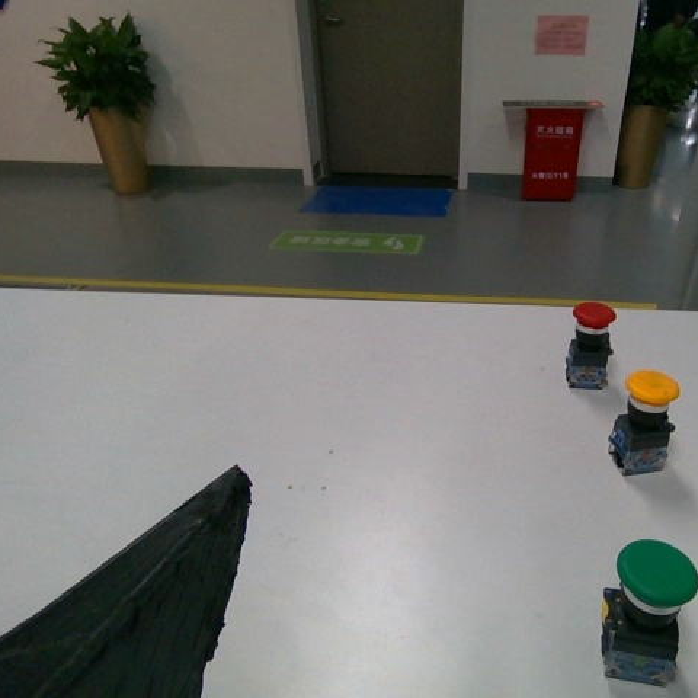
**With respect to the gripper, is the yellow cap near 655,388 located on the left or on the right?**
Right, no doubt.

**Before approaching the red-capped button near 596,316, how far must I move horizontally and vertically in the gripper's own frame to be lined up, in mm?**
Move the gripper 134mm to the right and 156mm down.

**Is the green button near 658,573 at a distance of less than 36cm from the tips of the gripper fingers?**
Yes

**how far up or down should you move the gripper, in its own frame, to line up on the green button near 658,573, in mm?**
For the arm to point straight at the green button near 658,573, its up/down shift in the gripper's frame is 154mm down.

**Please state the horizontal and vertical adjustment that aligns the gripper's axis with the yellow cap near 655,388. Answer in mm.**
To line the gripper up with the yellow cap near 655,388 in its own frame, it should move 148mm to the right and 156mm down.

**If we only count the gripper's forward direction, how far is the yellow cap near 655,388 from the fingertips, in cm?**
Looks like 26.8cm.

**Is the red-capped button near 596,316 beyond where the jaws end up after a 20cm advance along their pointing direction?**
Yes

